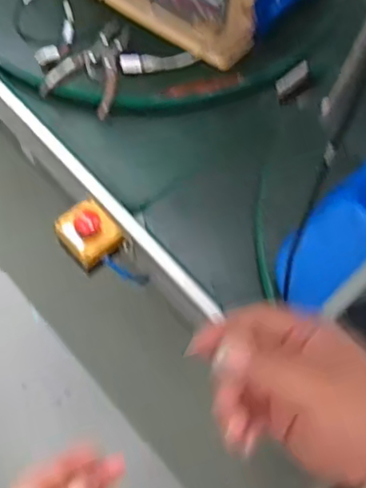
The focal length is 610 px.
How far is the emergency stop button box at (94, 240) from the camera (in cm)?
92.1
